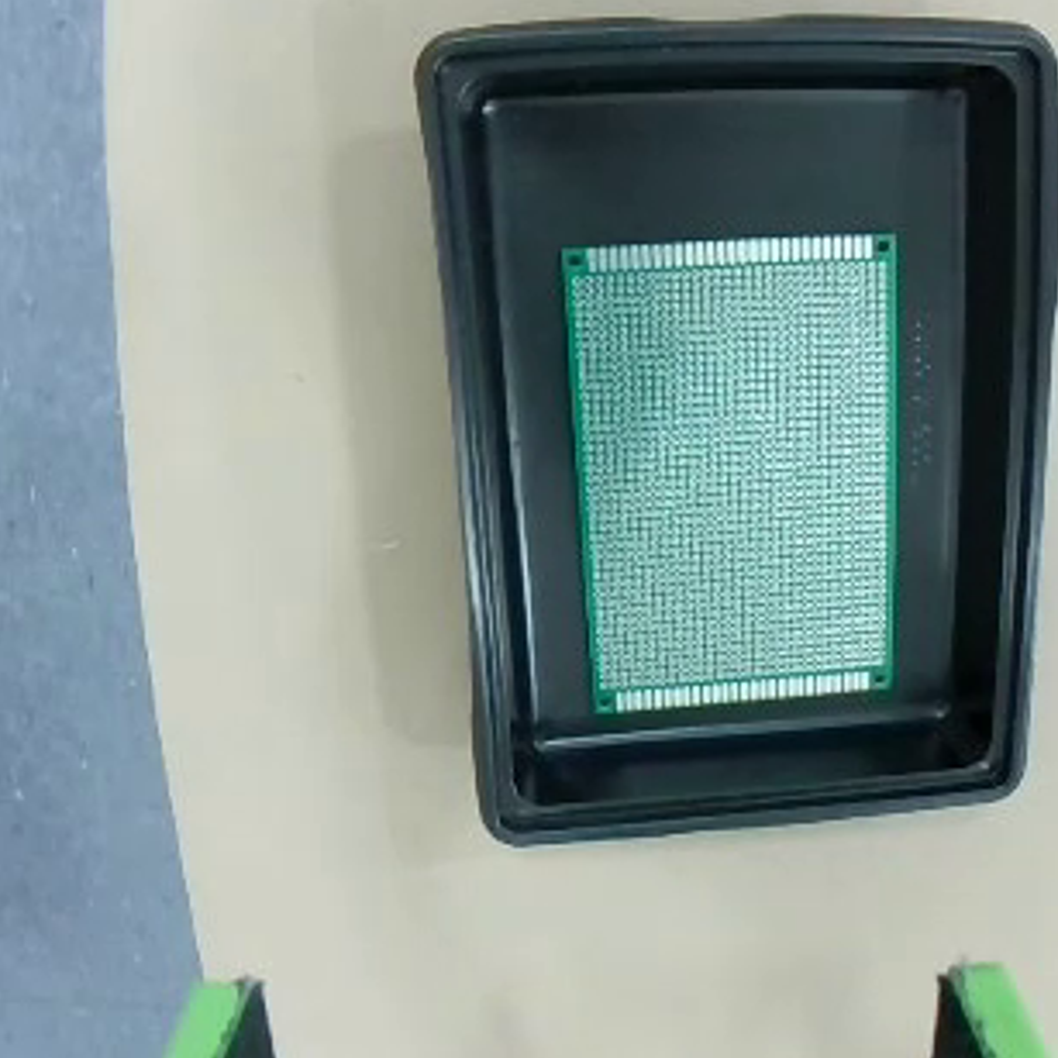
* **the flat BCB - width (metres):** 0.078
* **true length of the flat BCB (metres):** 0.118
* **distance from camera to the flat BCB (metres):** 0.301
